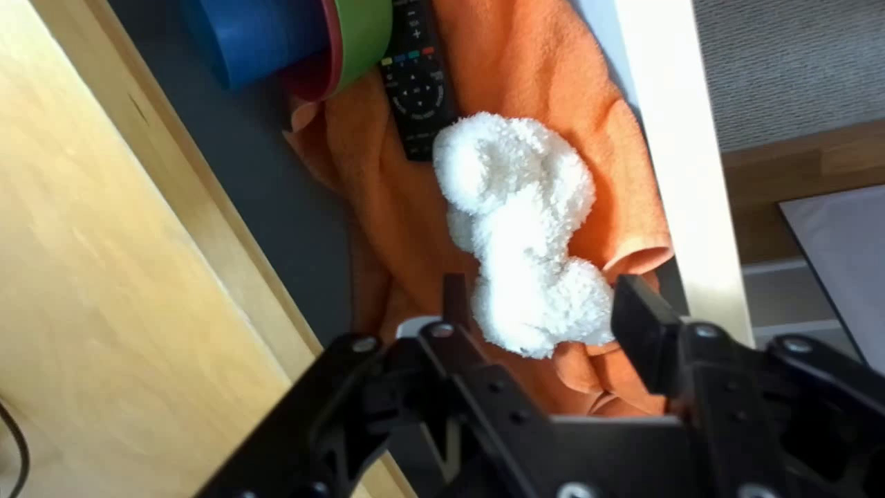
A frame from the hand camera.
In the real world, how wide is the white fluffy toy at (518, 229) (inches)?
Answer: For the white fluffy toy at (518, 229), the width is 3.5in.
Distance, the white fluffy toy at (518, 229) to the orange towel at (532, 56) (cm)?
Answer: Going straight from the white fluffy toy at (518, 229) to the orange towel at (532, 56) covers 12.0cm.
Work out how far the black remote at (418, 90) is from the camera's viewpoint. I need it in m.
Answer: The estimated depth of the black remote at (418, 90) from the camera is 0.358m.
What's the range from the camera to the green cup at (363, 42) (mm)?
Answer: From the lens, the green cup at (363, 42) is about 308mm away.
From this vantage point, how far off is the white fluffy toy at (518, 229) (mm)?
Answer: From where the picture was taken, the white fluffy toy at (518, 229) is about 325mm away.
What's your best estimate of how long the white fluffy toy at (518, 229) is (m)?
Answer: The object referred to as the white fluffy toy at (518, 229) is roughly 0.154m long.
